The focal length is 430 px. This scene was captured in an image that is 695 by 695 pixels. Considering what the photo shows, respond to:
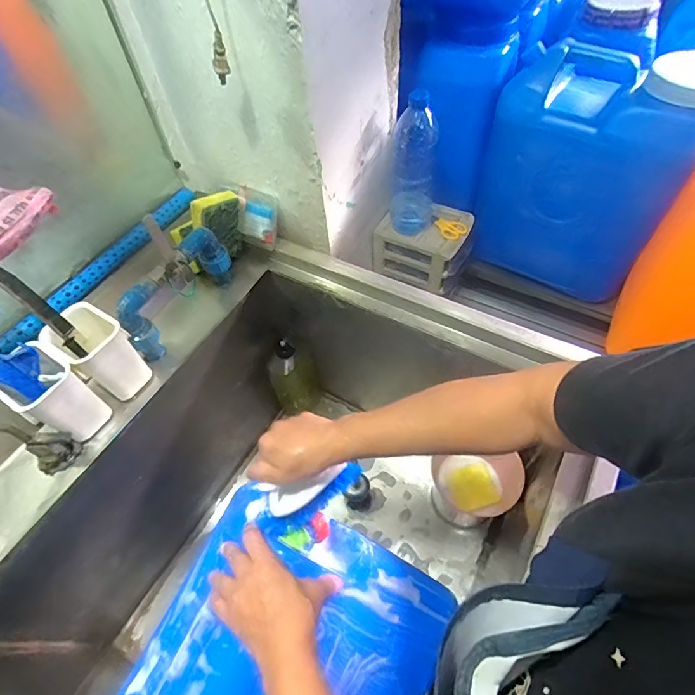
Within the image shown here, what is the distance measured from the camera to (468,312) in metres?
0.62

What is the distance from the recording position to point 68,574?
2.722ft

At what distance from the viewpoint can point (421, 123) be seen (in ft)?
2.32

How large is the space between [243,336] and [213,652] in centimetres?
57.5

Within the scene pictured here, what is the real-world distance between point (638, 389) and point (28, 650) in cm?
79.2

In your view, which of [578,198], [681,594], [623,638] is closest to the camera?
[681,594]

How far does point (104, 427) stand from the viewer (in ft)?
1.96

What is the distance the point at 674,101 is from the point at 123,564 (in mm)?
1255

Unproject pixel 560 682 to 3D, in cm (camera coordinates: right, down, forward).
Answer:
(12.1, 19.0, 24.5)

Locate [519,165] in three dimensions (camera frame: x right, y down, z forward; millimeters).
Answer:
(320, -339, 801)

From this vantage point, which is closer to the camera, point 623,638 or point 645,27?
point 623,638

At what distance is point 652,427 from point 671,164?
2.160 ft

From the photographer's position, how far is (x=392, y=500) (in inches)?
35.46

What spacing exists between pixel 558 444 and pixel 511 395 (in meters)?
0.06

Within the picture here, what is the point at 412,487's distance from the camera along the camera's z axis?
0.91 meters

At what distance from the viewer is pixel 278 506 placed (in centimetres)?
49.7

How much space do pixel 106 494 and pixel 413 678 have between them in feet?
2.26

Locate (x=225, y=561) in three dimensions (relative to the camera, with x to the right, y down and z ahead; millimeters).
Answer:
(-142, 250, 503)

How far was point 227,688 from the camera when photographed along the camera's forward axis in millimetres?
421

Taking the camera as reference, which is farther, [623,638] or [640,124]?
[640,124]

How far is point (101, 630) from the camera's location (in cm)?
80.9

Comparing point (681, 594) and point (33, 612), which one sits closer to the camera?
point (681, 594)

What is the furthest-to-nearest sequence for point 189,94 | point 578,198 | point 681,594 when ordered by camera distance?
point 578,198, point 189,94, point 681,594
